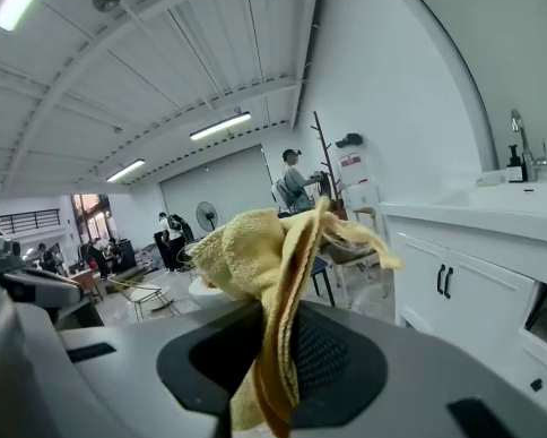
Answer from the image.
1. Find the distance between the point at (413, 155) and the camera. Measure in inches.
Approx. 36 in.
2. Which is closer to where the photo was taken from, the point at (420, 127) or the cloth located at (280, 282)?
The cloth located at (280, 282).
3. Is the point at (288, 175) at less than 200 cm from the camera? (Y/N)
N.
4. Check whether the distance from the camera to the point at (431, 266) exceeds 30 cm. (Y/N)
Y.
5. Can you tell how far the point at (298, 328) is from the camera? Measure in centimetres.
Approx. 9 cm.
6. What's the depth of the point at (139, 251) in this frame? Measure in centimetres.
Approx. 457 cm.
